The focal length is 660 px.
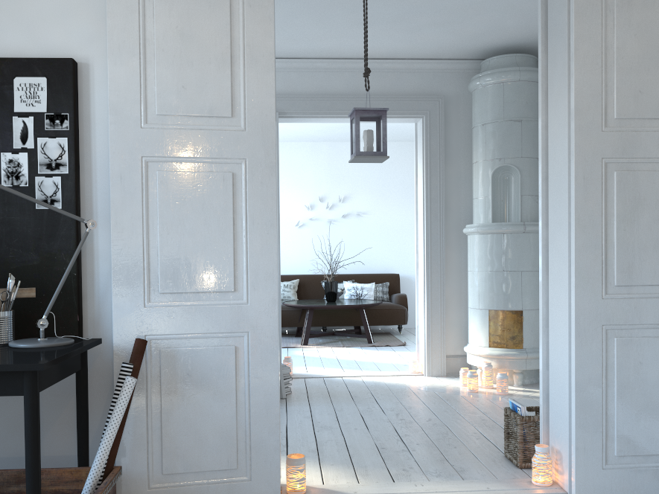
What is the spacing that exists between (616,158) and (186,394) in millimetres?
2072

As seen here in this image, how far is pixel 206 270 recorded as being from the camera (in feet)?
8.84

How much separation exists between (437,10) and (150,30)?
2669mm

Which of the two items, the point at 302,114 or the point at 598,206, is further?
the point at 302,114

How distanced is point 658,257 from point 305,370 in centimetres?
393

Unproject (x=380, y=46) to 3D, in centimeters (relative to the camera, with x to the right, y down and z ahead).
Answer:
(42, -165, 552)

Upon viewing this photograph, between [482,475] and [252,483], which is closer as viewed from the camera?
[252,483]

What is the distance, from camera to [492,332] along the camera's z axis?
5436 mm

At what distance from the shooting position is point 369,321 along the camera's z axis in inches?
351

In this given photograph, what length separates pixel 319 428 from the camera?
4.12 metres

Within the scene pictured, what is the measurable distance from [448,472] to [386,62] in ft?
12.4

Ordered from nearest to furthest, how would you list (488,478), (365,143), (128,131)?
(128,131) → (488,478) → (365,143)

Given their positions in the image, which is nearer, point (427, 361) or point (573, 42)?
point (573, 42)

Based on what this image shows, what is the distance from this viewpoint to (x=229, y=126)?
8.98 ft

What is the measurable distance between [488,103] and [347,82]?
125 centimetres

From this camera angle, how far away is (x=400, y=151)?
9.98 m

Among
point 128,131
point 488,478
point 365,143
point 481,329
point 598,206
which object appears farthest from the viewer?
point 481,329

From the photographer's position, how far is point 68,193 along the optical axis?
272 centimetres

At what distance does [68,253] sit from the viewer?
2.72 metres

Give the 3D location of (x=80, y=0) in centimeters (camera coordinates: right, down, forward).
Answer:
(-104, -103, 280)

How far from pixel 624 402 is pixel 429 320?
307 cm

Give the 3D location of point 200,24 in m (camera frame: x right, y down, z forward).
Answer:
(-0.52, -0.90, 2.71)

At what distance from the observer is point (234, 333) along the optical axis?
8.92 ft
